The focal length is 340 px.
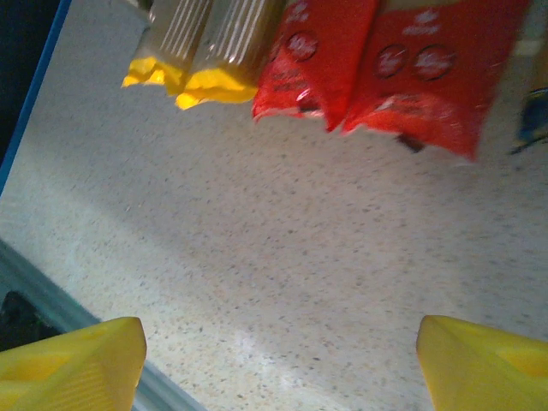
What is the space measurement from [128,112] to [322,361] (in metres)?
0.395

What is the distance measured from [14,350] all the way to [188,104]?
0.821 ft

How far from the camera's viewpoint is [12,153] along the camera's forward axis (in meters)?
0.599

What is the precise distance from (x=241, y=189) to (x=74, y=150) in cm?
31.7

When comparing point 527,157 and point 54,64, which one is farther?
point 54,64

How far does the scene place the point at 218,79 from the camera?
0.822 ft

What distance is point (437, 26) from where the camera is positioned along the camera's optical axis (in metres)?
0.182

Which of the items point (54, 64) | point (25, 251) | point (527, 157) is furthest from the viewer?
point (54, 64)

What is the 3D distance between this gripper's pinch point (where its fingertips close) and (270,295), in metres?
0.220

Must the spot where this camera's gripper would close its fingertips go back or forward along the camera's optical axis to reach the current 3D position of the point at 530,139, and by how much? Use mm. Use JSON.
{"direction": "forward", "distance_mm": 73}

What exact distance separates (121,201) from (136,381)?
14.95 inches

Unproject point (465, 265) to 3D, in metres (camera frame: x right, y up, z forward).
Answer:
(0.137, -0.041, 0.239)

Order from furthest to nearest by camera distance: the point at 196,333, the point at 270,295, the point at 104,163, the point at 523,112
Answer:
the point at 104,163 → the point at 196,333 → the point at 270,295 → the point at 523,112

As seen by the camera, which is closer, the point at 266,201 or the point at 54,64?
the point at 266,201

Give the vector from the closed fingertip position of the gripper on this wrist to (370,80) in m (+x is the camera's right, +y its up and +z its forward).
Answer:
(0.057, 0.113, 0.111)

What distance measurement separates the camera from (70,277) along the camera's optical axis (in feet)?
1.486

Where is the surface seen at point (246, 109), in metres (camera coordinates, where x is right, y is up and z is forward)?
(-0.031, 0.107, 0.359)

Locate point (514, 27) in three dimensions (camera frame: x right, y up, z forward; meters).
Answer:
(0.127, 0.096, 0.176)

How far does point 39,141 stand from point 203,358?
0.472 metres

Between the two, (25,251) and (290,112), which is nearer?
(290,112)

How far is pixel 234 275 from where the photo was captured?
33.0cm

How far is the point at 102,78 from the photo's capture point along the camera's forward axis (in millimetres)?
498

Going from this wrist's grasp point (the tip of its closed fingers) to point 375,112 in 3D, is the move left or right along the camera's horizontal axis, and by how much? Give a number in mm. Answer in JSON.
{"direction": "right", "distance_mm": 59}

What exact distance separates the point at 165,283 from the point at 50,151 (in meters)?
0.338

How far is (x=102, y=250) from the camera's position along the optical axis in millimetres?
431

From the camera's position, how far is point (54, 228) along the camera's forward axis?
0.491 metres

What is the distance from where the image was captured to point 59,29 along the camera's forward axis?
589 mm
